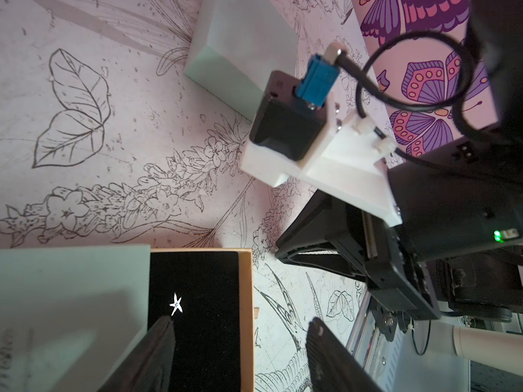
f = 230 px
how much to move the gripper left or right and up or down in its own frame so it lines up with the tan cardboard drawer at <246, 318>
Right by 0.3 centimeters / down by 4.6 centimeters
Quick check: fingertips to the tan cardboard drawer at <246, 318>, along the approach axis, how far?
4.1 centimeters
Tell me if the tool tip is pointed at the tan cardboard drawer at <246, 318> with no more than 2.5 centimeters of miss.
No
